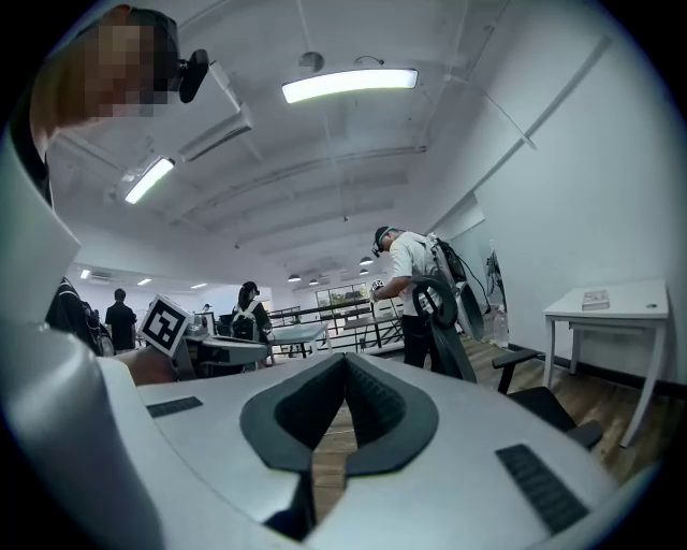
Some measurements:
I'd like to know which is nearer the camera: point (482, 258) or point (480, 358).
Answer:
Point (480, 358) is closer to the camera.
From where this photo was taken, how far away is point (334, 293)? (Unit: metres)
Answer:
It's roughly 4.77m from the lens.
Compared with point (472, 172), is point (479, 215) farther from the camera?
Answer:
yes
Less than 1.3m from the camera: is that where point (254, 165) is?
Answer:
no
What depth does the camera see point (315, 299) at? (Unit: metres)
Answer:
5.08m.
Roughly how far is point (472, 172) from point (334, 293) in the actual scene? (Unit: metres)
Answer:
Around 4.21m, point to point.
